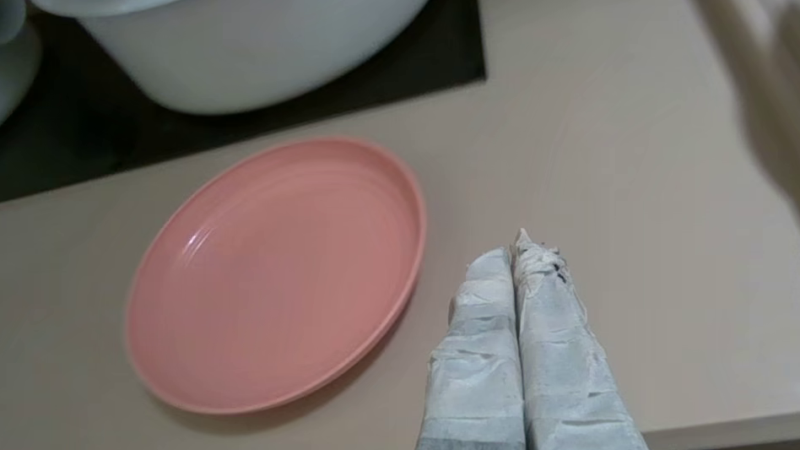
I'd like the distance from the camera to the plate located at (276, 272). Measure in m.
0.355 metres
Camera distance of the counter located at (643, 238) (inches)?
11.8 inches
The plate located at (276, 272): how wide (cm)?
19.3 centimetres
